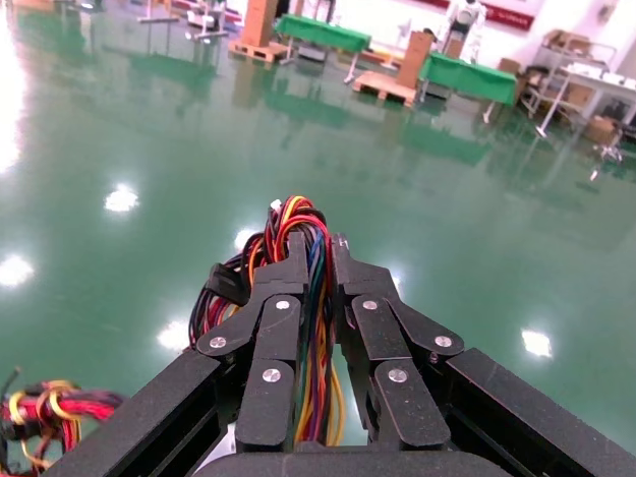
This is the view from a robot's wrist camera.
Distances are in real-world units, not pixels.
Let me check the distance from pixel (x=66, y=95) to pixel (x=374, y=147). Roughly is fine. Answer: about 275 cm
Let me check the distance from pixel (x=447, y=33) to pixel (x=464, y=200). Roughly is fine. Answer: about 412 cm
Let me check the distance from pixel (x=544, y=277) to pixel (x=631, y=318). Roughly is fine. Answer: about 54 cm
From the camera's point of view, is pixel (x=374, y=147) or pixel (x=447, y=33) farther away? Answer: pixel (x=447, y=33)
